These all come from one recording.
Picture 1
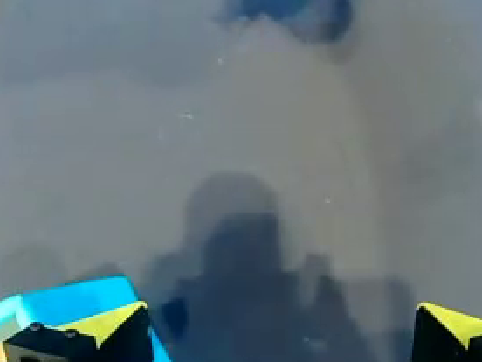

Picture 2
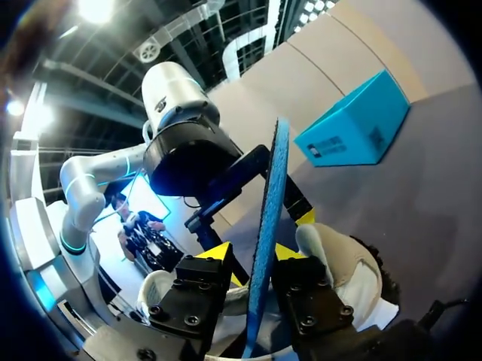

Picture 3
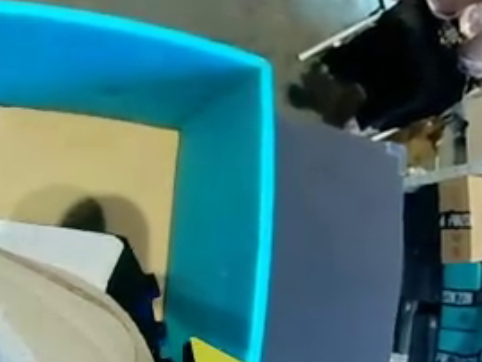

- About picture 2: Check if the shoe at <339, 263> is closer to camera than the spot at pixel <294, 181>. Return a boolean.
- true
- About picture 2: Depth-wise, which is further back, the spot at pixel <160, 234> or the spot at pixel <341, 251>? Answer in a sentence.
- Between the spot at pixel <160, 234> and the spot at pixel <341, 251>, the greater distance from the camera belongs to the spot at pixel <160, 234>.
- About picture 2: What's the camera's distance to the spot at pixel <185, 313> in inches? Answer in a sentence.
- The depth of the spot at pixel <185, 313> is 1.8 inches.
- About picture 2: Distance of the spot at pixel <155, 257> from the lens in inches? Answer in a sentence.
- The estimated depth of the spot at pixel <155, 257> from the camera is 50.3 inches.
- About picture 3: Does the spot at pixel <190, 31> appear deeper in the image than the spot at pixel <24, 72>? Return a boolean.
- true
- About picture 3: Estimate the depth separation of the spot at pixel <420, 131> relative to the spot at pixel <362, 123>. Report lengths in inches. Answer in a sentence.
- Taking the spot at pixel <362, 123> as the reference, the spot at pixel <420, 131> is farther away by 8.0 inches.
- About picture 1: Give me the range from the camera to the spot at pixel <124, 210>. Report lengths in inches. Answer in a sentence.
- Judging by eye, the spot at pixel <124, 210> is 11.3 inches from the camera.
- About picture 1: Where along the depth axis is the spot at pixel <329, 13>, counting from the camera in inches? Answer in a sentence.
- The estimated depth of the spot at pixel <329, 13> from the camera is 12.3 inches.
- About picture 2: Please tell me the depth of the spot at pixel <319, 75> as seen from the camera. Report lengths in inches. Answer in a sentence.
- The z-distance from the camera to the spot at pixel <319, 75> is 56.4 inches.
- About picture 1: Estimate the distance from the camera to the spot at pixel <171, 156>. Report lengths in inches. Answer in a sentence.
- In camera coordinates, the spot at pixel <171, 156> has a depth of 11.5 inches.
